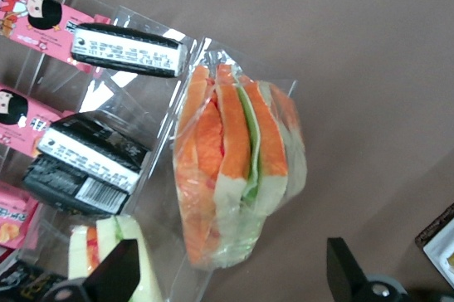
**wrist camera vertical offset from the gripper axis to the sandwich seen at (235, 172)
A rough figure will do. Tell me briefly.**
Around 38 mm up, I think.

